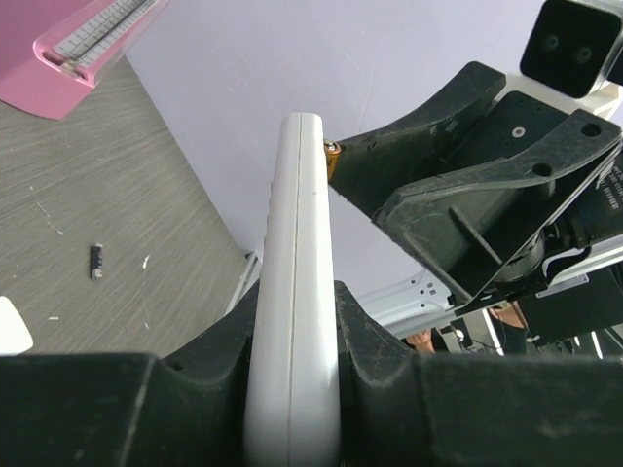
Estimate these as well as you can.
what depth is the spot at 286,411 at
Along the camera's viewing axis, the spot at 286,411 is 2.7 in out.
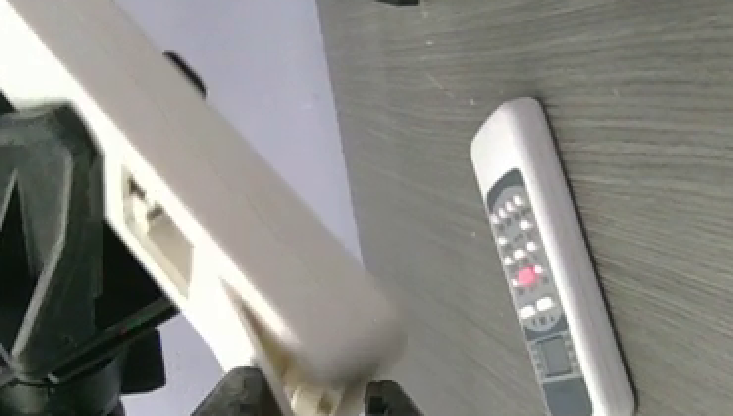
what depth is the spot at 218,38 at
Along the camera's viewing axis, the spot at 218,38 is 29.0 in out.
